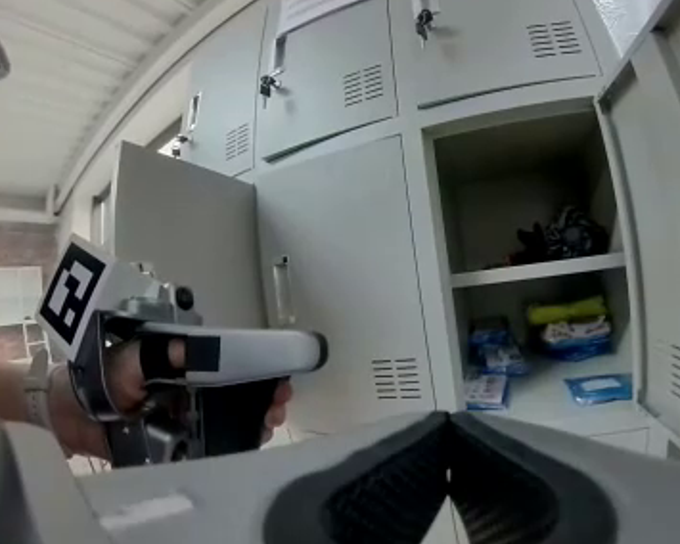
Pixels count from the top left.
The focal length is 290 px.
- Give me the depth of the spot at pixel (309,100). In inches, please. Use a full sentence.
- The spot at pixel (309,100) has a depth from the camera of 18.7 in.
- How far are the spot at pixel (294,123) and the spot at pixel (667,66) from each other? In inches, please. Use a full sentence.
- A straight line from the spot at pixel (294,123) to the spot at pixel (667,66) would be 20.5 in long.
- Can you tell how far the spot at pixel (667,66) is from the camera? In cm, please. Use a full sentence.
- From the lens, the spot at pixel (667,66) is about 10.4 cm away.
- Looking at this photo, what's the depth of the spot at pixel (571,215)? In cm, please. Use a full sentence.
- The spot at pixel (571,215) is at a depth of 31.7 cm.
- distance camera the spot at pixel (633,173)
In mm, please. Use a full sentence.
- The distance between the lens and the spot at pixel (633,173) is 207 mm.
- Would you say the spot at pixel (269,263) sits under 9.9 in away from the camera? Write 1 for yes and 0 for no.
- 0
